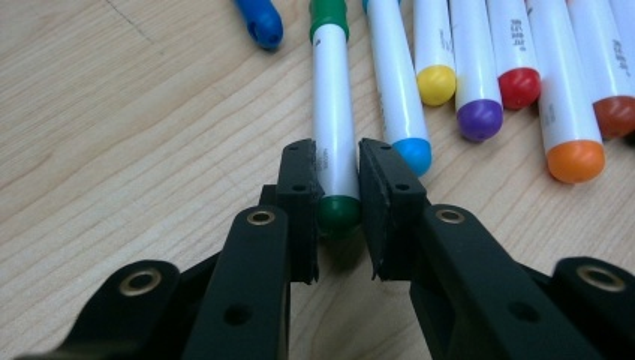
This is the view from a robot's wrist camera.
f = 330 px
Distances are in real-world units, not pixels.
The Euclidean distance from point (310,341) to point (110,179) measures 9.7 cm.
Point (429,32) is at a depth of 13.0 cm.
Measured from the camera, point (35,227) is 11.7 cm away.
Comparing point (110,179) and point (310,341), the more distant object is point (110,179).
